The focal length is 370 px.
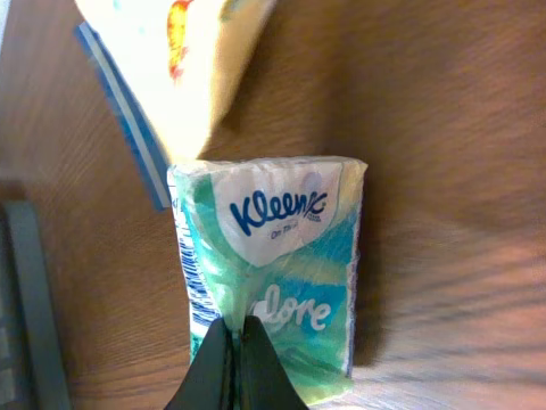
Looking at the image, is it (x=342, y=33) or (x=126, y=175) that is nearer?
(x=342, y=33)

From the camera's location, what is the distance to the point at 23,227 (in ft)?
1.194

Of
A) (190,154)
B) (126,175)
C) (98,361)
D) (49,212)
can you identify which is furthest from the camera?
(49,212)

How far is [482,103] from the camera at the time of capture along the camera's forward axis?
3.66 inches

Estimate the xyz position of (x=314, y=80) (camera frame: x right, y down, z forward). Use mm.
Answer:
(14, -42, 125)

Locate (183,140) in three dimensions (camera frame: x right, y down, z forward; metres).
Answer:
(-0.034, -0.024, 0.136)

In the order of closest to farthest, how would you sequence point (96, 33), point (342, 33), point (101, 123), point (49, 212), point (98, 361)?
point (342, 33), point (96, 33), point (101, 123), point (98, 361), point (49, 212)

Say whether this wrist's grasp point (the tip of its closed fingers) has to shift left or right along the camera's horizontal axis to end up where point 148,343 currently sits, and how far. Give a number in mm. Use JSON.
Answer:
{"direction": "left", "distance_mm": 69}

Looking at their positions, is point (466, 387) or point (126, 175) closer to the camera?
point (466, 387)

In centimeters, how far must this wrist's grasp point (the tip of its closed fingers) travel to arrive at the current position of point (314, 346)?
2.5

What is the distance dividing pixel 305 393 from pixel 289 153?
0.255ft

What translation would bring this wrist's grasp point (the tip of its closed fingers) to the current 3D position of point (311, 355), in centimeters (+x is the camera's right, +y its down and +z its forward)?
(2.0, 0.9, 1.2)

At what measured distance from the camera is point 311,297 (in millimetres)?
103

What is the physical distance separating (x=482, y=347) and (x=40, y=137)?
0.394 meters

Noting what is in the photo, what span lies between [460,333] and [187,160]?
10.4cm

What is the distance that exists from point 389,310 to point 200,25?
0.345ft

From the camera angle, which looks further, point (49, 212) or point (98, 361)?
point (49, 212)

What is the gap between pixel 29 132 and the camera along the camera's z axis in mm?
377

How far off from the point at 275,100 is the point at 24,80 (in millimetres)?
366

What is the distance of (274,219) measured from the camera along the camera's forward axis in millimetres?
90

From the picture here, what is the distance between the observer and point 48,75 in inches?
12.44

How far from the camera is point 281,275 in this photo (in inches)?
3.76

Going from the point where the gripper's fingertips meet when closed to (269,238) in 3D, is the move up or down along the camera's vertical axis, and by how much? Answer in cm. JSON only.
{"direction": "up", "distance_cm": 2.6}

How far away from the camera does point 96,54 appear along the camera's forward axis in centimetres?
19.0

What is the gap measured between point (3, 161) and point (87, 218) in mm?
305

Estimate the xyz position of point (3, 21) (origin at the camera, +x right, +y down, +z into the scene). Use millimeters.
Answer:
(-319, -218, 409)

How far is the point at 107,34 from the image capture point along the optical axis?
0.182m
